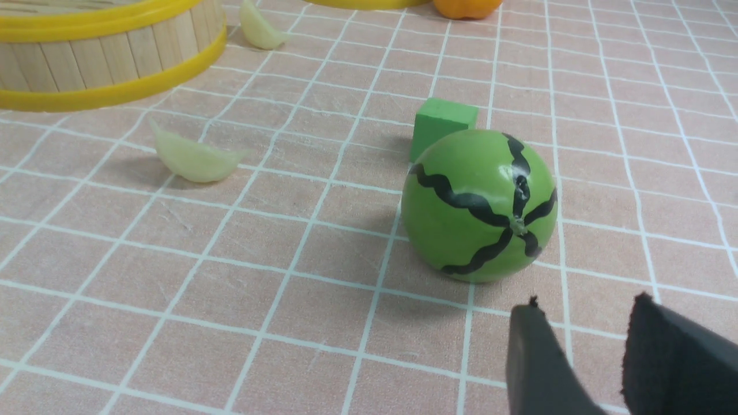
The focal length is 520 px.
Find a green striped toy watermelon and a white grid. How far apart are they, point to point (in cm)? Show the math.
Green striped toy watermelon: at (480, 206), depth ≈ 20.3 cm
White grid: at (119, 389), depth ≈ 20.4 cm
Gap across the image ≈ 15.7 cm
Depth gap = 20.4 − 20.3 = 0.1 cm
Straight-line distance = √(gap across the image² + depth gap²) = √(15.7² + 0.1²) = 15.7 cm
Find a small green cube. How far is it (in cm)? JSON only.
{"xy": [444, 117], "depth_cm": 27.5}
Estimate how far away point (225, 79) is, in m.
0.385
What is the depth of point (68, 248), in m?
0.258
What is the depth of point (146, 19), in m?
0.334
